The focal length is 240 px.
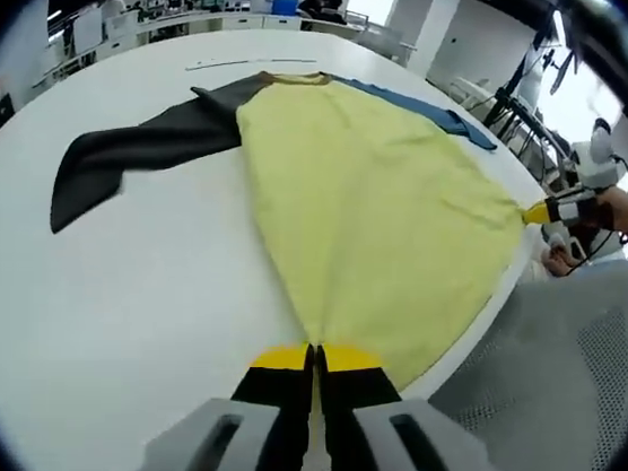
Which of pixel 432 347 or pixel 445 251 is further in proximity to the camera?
pixel 445 251

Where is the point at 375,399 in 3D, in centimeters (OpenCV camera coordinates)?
(2.1, 5.4, 6.4)

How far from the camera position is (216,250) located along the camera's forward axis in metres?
0.14

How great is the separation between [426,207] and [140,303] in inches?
9.54

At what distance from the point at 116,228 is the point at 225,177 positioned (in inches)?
3.81

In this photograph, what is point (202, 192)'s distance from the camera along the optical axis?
6.55 inches

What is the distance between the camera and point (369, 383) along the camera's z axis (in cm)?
7.5

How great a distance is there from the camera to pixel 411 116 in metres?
0.33

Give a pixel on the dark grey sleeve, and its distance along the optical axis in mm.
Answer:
(131, 154), 167 mm

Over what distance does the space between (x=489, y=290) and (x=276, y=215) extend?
7.89 inches

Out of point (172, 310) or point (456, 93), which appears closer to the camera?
point (172, 310)

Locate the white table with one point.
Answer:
(144, 306)

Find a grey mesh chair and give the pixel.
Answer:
(556,374)

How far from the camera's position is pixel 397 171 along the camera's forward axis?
230 mm

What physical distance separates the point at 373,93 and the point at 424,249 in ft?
1.07

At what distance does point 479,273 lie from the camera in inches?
7.08

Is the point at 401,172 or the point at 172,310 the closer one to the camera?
the point at 172,310

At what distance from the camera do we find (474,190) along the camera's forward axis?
0.850 feet

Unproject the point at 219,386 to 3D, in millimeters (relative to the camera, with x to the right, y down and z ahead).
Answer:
(-49, 78, 99)

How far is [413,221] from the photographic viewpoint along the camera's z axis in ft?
0.64
